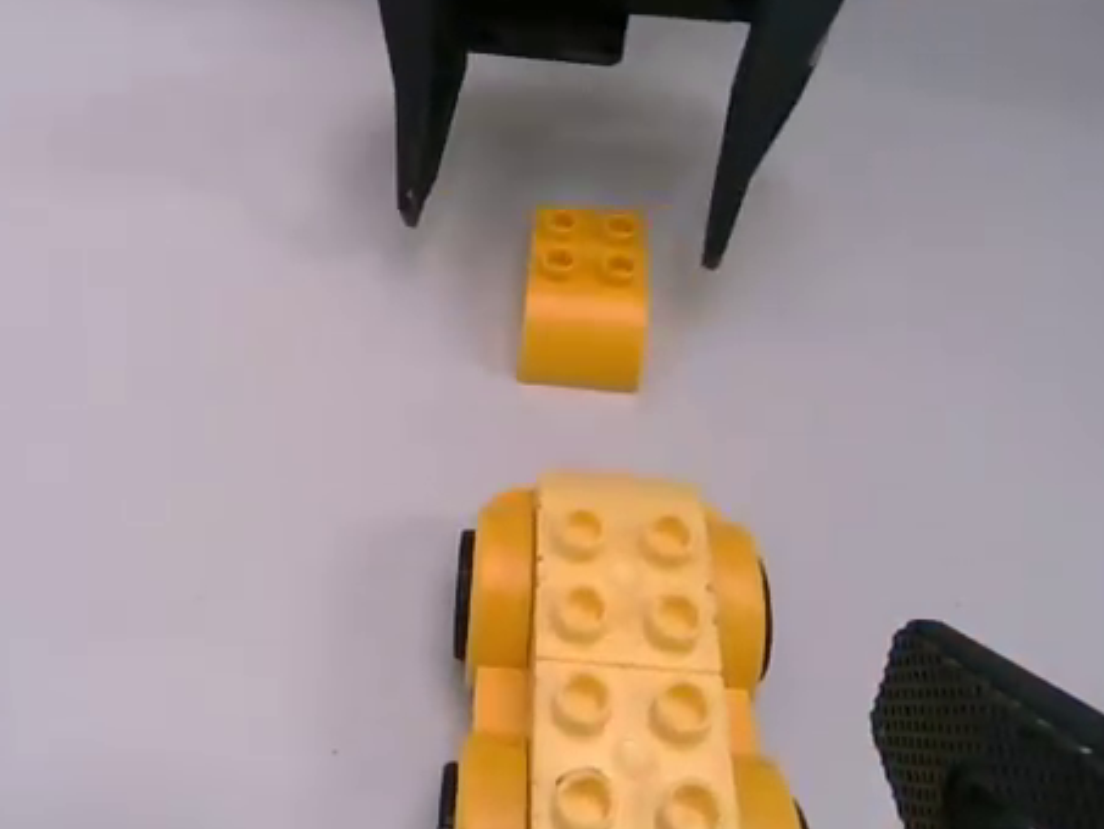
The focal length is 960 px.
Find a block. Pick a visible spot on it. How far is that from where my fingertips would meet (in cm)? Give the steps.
Where the fingertips would meet: pixel (425, 681), depth ≈ 9.5 cm
Block: pixel (583, 301), depth ≈ 24.5 cm
Ahead = object depth − fingertip depth = 24.5 − 9.5 = 15.0 cm
Right of the fingertips ≈ 4.1 cm
Down from the fingertips ≈ -4.3 cm
Total distance = √(ahead² + right² + down²) = √(15.0² + 4.1² + (-4.3)²) = 16.1 cm
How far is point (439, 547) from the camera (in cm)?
22.2
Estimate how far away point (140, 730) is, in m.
0.193
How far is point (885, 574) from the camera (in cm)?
21.6
